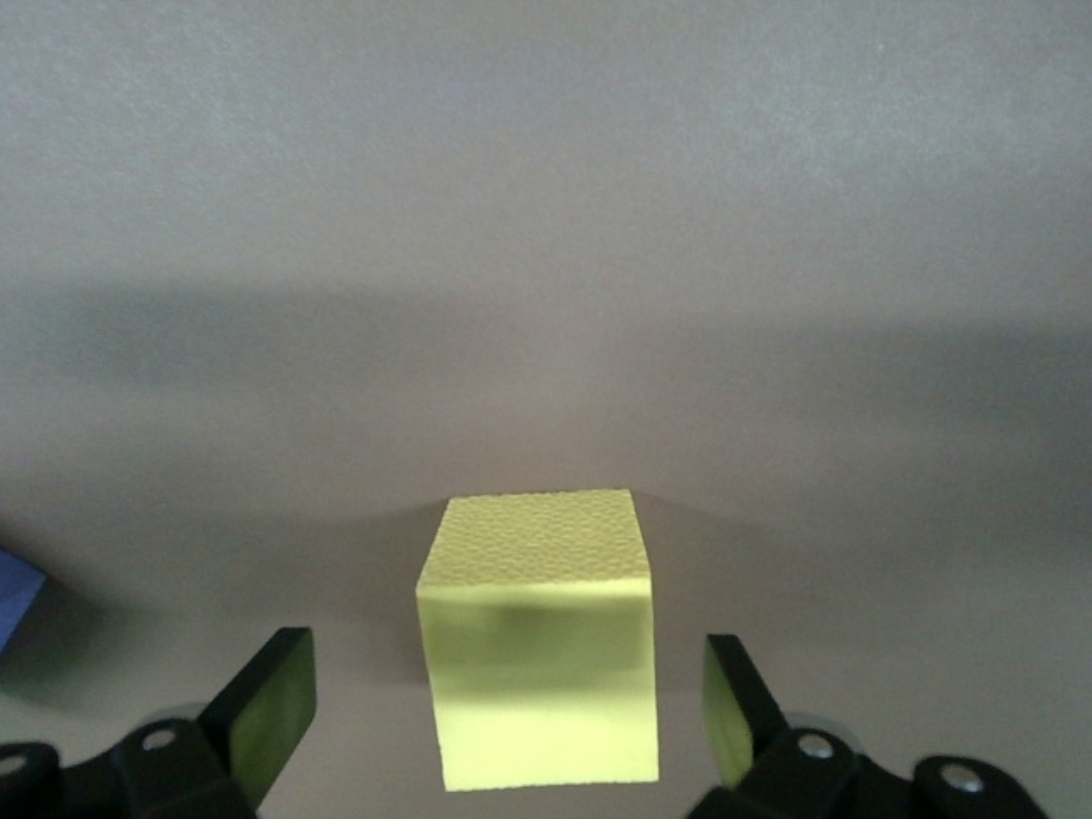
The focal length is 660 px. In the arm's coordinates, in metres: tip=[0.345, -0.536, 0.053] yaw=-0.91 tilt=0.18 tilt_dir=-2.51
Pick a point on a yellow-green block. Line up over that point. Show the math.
Yellow-green block: pixel (543, 635)
Where the gripper would land: (510, 661)
Gap right in the picture ≈ 0.009 m
Gap up in the picture ≈ 0.006 m
Picture right, in the arm's axes = (cos(yaw), sin(yaw)) = (cos(-0.91), sin(-0.91)) = (0.614, -0.790)
Picture up, in the arm's axes = (-sin(yaw), cos(yaw)) = (0.790, 0.614)
Move = gap right × picture right + gap up × picture up = 0.009 × (0.614, -0.790) + 0.006 × (0.790, 0.614) = (0.010, -0.003) m
Target = tip + move = (0.345, -0.536) + (0.010, -0.003) = (0.355, -0.539) m
Length of the move = √(0.010² + (-0.003)²) = 0.010 m
Lined up before the move (within 0.02 m)? 0.010 < 0.02, so yes
